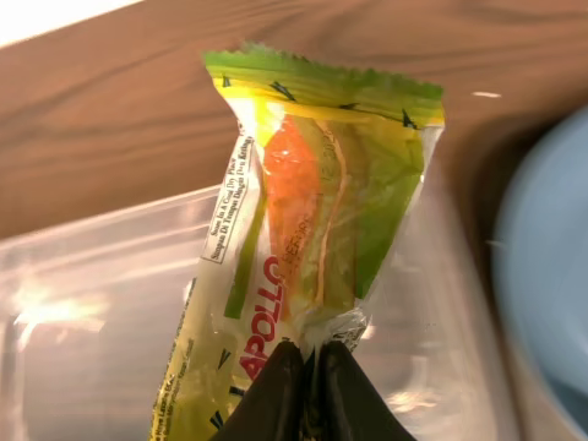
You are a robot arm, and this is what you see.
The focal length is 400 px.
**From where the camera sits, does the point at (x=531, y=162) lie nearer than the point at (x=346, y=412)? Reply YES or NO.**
NO.

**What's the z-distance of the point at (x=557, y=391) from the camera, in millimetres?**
Approx. 198mm.

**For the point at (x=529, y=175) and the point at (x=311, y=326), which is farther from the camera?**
The point at (x=529, y=175).

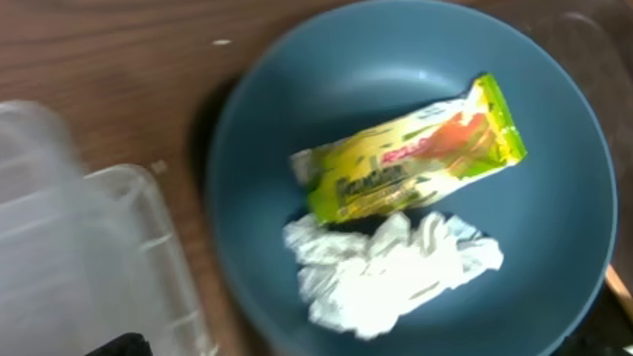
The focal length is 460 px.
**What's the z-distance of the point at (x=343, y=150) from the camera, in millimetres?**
Approx. 254mm.

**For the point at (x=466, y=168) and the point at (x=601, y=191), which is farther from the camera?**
The point at (x=466, y=168).

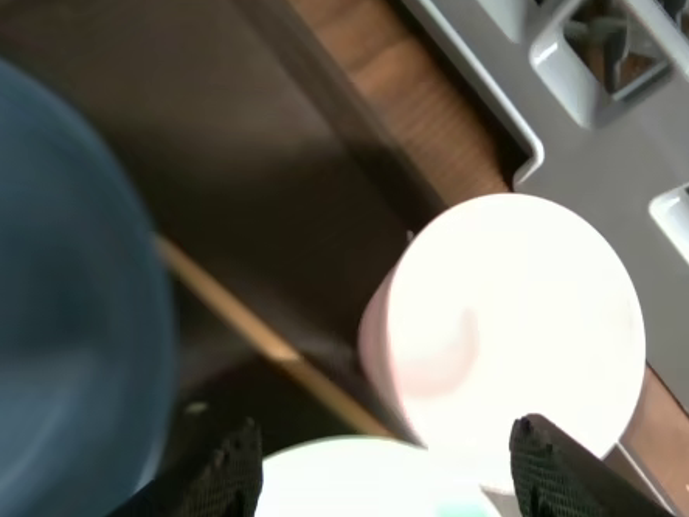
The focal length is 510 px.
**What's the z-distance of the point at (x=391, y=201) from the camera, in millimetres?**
Approx. 219mm.

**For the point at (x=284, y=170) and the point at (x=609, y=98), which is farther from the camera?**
The point at (x=284, y=170).

